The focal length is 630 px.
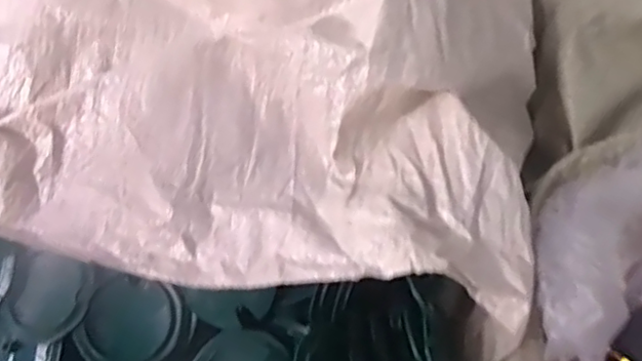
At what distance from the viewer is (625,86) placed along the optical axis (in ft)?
1.674

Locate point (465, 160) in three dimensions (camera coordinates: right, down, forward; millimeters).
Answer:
(87, -12, 400)

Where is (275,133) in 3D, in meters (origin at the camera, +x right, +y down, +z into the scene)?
(-0.031, -0.030, 0.415)

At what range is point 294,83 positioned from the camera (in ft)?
1.317

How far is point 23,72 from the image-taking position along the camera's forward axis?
43.1 cm

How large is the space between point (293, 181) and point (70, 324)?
186mm

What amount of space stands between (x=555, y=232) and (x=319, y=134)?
158mm

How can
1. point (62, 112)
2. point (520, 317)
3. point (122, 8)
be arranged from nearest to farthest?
1. point (520, 317)
2. point (62, 112)
3. point (122, 8)

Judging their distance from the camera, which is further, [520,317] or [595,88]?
[595,88]

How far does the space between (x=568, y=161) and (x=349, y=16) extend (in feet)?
0.579

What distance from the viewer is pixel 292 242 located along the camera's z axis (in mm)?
377

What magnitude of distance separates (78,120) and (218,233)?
0.121 meters

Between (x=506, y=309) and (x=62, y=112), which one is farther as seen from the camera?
(x=62, y=112)

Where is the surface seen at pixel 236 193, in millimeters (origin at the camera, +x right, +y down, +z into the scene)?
(-56, 8, 404)

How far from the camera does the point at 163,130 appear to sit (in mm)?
399

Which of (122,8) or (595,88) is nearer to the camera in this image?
(122,8)

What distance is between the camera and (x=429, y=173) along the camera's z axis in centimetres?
39.8

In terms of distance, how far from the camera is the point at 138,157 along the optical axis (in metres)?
0.399

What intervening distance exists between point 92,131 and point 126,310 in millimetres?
130

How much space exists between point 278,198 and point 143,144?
3.72 inches

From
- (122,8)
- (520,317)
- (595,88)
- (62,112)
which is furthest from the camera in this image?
(595,88)

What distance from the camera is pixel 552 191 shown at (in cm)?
44.2

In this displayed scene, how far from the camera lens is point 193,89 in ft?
1.318
